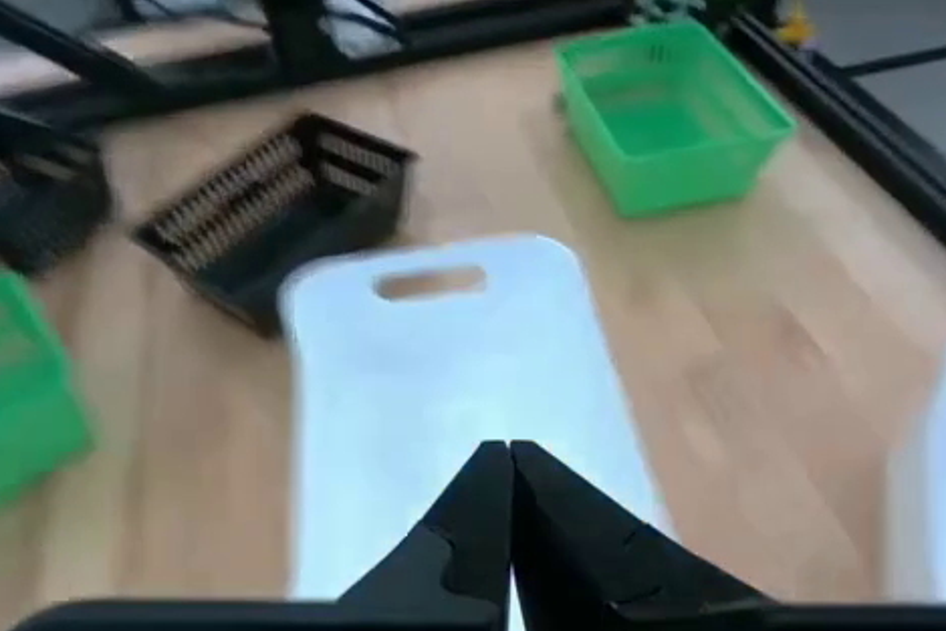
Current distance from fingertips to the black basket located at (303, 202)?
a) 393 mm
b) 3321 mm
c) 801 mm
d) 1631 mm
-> a)
